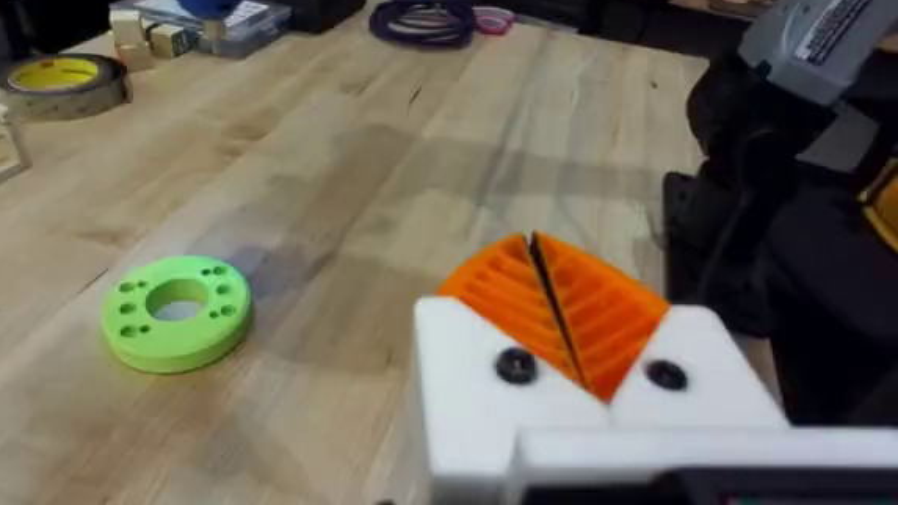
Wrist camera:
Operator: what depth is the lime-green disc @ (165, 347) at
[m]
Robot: It's roughly 0.329 m from the lens.
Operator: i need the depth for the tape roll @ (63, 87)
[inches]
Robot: Its depth is about 22.9 in.
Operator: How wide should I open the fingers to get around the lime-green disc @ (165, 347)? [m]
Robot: About 0.087 m.
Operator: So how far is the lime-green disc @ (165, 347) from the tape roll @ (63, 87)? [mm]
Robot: approx 388 mm
